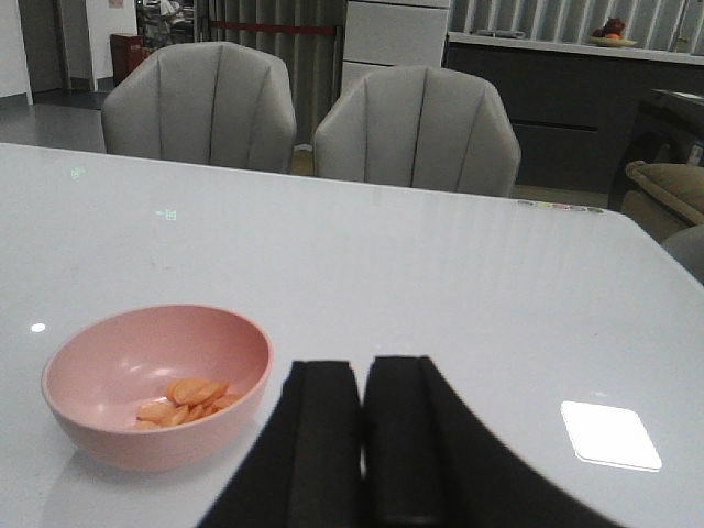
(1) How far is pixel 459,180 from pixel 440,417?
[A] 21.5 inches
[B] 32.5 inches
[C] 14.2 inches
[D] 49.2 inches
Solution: D
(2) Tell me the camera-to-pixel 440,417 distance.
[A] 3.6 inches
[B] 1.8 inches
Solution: A
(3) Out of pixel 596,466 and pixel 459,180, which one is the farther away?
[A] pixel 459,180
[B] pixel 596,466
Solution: A
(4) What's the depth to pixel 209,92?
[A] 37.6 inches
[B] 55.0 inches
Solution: B
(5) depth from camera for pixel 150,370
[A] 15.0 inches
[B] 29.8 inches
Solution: A
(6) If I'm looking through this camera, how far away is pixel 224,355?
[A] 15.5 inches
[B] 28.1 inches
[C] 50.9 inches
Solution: A
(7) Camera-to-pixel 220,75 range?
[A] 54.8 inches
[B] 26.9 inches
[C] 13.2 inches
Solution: A
